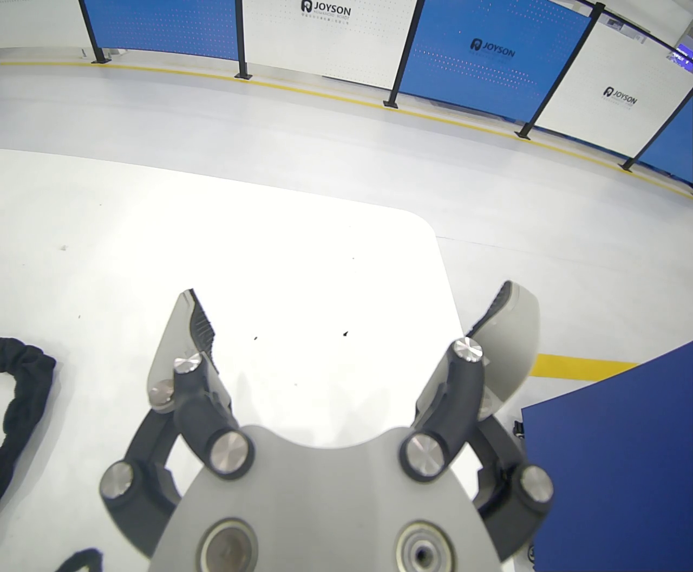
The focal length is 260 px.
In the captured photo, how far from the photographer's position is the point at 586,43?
1894 mm

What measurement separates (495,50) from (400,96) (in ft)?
2.854

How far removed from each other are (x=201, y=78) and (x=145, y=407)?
298.9 centimetres

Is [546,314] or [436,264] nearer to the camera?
[436,264]

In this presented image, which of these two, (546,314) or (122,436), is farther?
(546,314)

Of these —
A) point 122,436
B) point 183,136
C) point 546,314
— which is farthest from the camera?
point 183,136

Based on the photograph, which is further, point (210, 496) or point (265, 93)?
point (265, 93)

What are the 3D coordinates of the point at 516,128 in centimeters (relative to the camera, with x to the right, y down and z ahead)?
(194.5, -158.1, 257.6)

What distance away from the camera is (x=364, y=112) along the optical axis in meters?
2.256

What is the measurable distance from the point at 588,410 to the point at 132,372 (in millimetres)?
1066

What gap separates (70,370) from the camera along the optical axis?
215 mm

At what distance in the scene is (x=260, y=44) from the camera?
7.070 feet

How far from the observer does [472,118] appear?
8.376ft

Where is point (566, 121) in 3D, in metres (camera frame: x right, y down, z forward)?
(2.410, -1.610, 2.419)

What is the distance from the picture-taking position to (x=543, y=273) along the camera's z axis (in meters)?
1.369

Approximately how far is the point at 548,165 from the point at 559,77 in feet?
2.647

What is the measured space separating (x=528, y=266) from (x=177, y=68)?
3336mm

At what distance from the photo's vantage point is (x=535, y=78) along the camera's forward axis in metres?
2.161

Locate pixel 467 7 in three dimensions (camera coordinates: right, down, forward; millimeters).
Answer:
(1066, -2125, 1823)

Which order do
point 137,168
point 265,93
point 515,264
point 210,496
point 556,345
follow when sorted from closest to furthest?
1. point 210,496
2. point 137,168
3. point 556,345
4. point 515,264
5. point 265,93

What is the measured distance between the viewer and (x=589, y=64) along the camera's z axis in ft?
6.597

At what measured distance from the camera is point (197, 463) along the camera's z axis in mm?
189

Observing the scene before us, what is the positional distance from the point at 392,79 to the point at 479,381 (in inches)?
115.62
